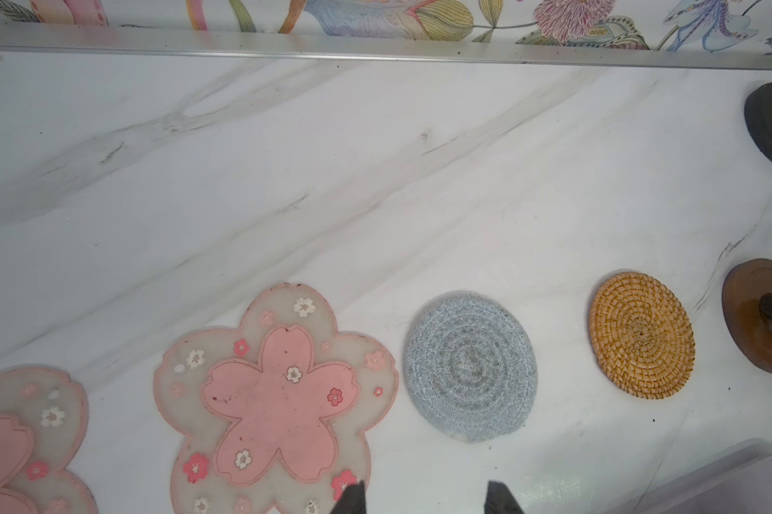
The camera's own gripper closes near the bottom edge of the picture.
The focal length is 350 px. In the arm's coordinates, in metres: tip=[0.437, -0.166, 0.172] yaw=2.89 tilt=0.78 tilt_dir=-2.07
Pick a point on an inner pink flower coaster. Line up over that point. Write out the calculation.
Inner pink flower coaster: at (278, 402)
Spot straight below the gripper: (374, 451)
Gap right in the picture: about -0.064 m
Gap up in the picture: about 0.030 m
Picture right, in the arm's axes = (cos(yaw), sin(yaw)) = (cos(2.89), sin(2.89)) = (-0.969, 0.249)
Picture up, in the arm's axes = (-sin(yaw), cos(yaw)) = (-0.249, -0.969)
Move = gap right * picture right + gap up * picture up = -0.064 * (-0.969, 0.249) + 0.030 * (-0.249, -0.969) = (0.055, -0.045) m
New position = tip + move = (0.437, -0.166) + (0.055, -0.045) = (0.492, -0.211) m
Length of the move = sqrt(0.055^2 + (-0.045)^2) = 0.071 m
Lined up to begin with (within 0.02 m)? 0.071 >= 0.02, so no
